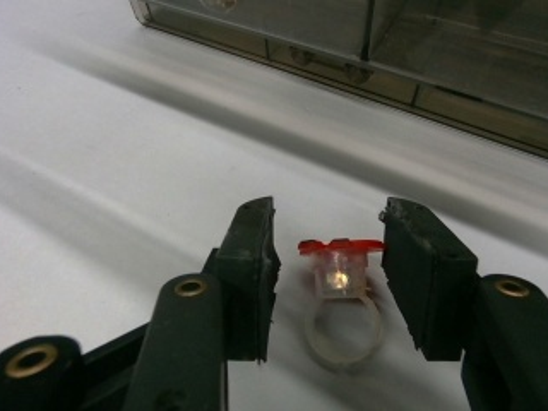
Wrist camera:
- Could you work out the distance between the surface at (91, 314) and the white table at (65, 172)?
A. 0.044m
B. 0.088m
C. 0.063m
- C
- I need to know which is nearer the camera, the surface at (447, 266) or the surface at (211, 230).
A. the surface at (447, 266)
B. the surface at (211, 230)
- A
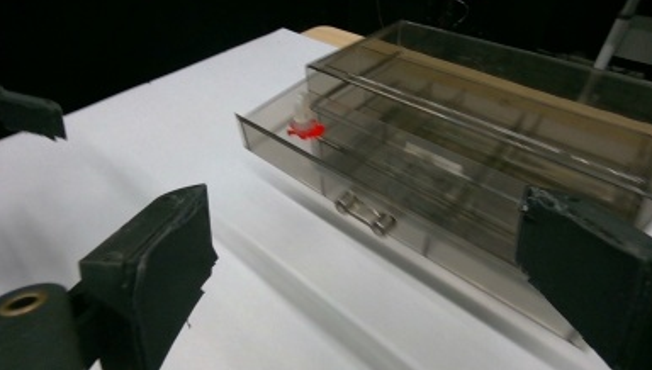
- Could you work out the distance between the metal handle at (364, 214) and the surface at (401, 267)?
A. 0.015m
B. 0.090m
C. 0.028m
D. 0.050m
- B
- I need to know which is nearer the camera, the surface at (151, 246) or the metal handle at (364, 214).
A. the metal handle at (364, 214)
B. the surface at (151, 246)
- B
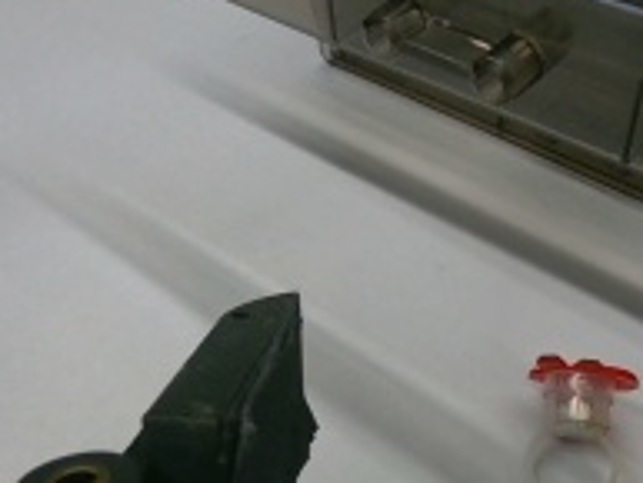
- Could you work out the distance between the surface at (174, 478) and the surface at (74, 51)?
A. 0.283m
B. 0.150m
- A
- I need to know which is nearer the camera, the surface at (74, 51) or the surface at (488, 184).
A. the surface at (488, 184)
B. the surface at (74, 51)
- A
